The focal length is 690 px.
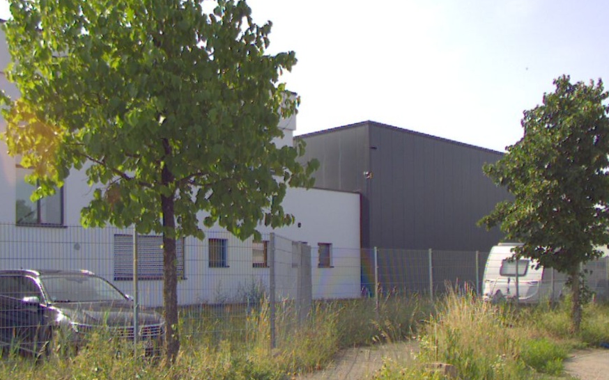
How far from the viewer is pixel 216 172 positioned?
591 centimetres

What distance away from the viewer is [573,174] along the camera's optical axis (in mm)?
16352

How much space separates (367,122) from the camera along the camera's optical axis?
3504 cm

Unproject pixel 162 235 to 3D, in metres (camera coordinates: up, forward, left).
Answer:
(-0.35, 5.46, 1.15)

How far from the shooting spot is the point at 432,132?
3974cm

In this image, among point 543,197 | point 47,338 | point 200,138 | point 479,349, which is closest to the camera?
point 200,138

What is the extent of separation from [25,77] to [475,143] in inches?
1593

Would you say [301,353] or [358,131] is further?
[358,131]

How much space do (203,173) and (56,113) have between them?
1511 mm

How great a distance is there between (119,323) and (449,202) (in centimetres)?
3346

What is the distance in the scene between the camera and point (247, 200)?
17.2 ft

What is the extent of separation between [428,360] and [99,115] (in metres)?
4.85

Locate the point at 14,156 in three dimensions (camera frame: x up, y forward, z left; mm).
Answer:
(264, 5132, 2257)

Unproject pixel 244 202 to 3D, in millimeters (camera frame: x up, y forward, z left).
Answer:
(-88, 5213, 466)

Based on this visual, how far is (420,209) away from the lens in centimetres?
3811

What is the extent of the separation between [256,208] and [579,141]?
12.6 meters

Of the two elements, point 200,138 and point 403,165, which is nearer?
point 200,138

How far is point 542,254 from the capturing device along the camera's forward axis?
16476 mm

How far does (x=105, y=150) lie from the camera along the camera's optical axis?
15.5ft

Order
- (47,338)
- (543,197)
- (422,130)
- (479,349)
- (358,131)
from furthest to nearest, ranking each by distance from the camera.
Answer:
1. (422,130)
2. (358,131)
3. (543,197)
4. (479,349)
5. (47,338)

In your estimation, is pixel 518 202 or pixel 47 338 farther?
pixel 518 202

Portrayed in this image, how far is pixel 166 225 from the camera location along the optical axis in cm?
529

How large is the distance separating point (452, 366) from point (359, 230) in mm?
27056
